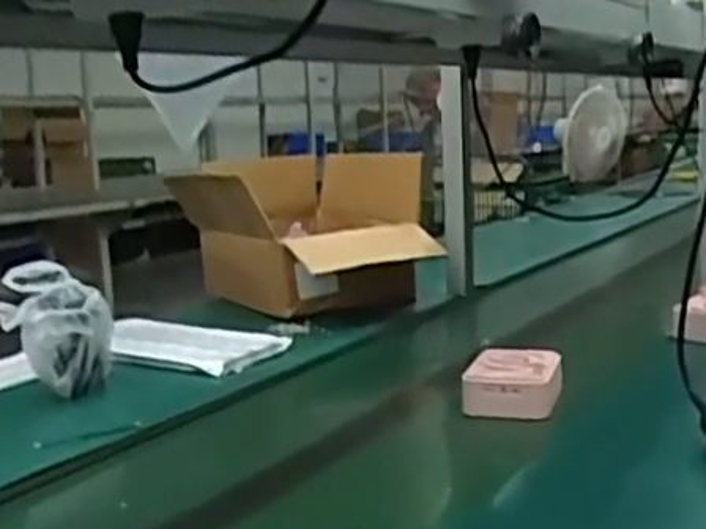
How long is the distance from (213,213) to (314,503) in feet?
3.068

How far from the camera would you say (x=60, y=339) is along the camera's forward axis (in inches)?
44.39

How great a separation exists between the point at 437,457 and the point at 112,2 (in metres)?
0.503

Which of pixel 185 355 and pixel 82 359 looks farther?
pixel 185 355

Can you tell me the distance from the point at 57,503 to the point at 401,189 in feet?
2.739

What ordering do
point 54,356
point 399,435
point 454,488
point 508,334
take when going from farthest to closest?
1. point 508,334
2. point 54,356
3. point 399,435
4. point 454,488

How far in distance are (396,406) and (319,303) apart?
497mm

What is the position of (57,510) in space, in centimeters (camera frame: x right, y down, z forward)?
(-34.8, 29.1, 112.3)

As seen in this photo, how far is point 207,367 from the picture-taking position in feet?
3.946

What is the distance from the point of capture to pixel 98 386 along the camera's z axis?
1154mm

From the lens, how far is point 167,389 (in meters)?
1.182

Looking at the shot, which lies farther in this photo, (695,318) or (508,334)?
(508,334)

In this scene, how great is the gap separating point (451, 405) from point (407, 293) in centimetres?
51.2

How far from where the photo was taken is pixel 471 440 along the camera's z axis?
3.177 feet

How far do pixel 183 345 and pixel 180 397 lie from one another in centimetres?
17.3

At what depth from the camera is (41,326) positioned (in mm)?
1106

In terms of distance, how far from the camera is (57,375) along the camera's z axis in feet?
3.705

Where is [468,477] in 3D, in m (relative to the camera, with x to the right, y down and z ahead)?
(0.107, 0.198, 0.865)

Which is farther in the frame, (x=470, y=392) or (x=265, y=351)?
(x=265, y=351)

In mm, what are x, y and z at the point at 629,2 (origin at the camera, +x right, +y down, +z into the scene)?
(311, -295, 1043)

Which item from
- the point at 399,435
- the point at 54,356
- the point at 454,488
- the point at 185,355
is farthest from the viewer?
the point at 185,355

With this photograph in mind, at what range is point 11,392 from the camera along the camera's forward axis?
1.159 meters

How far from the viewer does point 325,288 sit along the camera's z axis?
147.6cm
